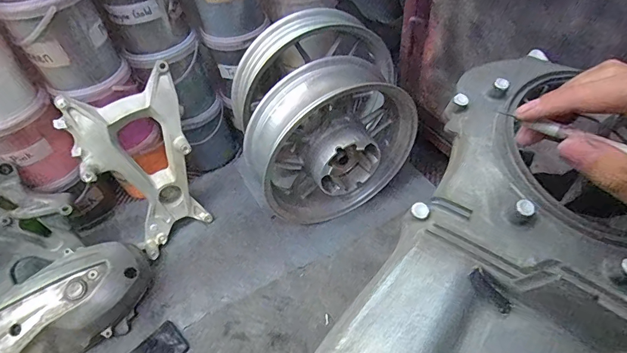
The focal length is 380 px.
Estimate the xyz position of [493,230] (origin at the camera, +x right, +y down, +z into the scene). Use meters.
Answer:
(0.113, 0.034, 0.236)

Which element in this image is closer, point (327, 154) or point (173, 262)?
point (327, 154)

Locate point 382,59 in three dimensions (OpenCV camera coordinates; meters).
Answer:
(0.159, -0.267, 0.866)

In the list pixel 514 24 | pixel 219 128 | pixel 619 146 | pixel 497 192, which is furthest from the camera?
pixel 219 128

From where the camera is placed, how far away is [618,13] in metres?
0.491

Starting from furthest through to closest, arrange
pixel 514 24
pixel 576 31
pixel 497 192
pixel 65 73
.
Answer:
pixel 65 73 > pixel 514 24 > pixel 576 31 > pixel 497 192

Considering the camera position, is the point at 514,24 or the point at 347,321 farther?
the point at 514,24

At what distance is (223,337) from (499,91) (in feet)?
2.161

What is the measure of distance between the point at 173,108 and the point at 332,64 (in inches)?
13.80

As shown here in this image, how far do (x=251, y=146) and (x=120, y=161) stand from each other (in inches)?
10.82

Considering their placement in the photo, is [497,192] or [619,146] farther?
[497,192]

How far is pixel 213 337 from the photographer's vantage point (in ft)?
2.394

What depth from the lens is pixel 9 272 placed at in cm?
74.7

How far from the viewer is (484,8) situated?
636 mm

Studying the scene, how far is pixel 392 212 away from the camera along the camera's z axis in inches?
35.67

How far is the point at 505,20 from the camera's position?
0.627 metres

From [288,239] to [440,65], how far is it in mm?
500

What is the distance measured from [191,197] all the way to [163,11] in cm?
40.5

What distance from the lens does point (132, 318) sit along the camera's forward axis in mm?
763

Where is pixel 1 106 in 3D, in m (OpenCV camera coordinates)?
(-0.553, -0.124, 0.671)

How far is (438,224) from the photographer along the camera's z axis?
0.240 meters

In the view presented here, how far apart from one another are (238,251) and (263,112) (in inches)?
12.53

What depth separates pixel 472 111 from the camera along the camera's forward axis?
0.288m
